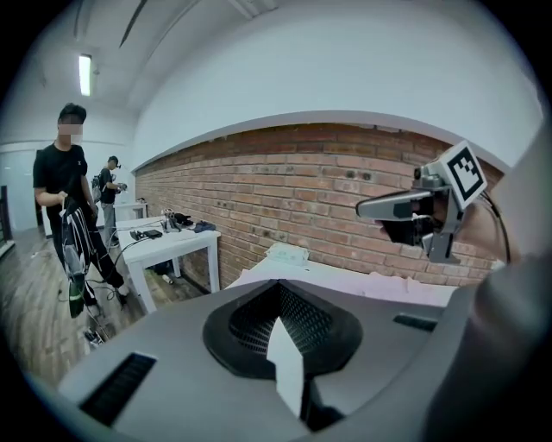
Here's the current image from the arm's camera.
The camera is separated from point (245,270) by 0.473 m.
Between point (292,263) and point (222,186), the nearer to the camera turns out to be point (292,263).
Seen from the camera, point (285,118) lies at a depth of 0.504 m.
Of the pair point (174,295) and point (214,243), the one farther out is point (174,295).
